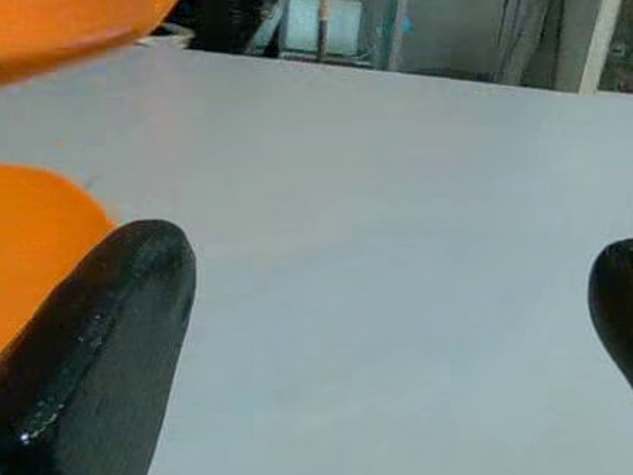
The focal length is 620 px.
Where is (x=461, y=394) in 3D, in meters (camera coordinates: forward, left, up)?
(0.228, -0.053, -0.057)

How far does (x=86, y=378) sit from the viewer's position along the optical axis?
0.064 meters

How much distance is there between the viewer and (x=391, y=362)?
0.243 m

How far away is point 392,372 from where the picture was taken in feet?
0.778

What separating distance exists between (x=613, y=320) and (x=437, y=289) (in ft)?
0.652

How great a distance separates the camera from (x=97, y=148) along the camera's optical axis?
16.47 inches

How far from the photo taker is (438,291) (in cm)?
29.3

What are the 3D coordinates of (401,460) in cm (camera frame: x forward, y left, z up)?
(19.9, -2.7, -7.1)

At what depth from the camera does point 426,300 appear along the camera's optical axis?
285 mm

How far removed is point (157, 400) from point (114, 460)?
0.051ft

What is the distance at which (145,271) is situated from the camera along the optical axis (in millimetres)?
82

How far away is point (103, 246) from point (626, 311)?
0.076 meters

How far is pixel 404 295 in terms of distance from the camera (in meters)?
0.288

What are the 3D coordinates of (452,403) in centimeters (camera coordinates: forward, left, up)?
(22.3, -4.9, -5.9)

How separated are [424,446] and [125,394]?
0.498ft

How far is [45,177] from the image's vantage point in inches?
12.38
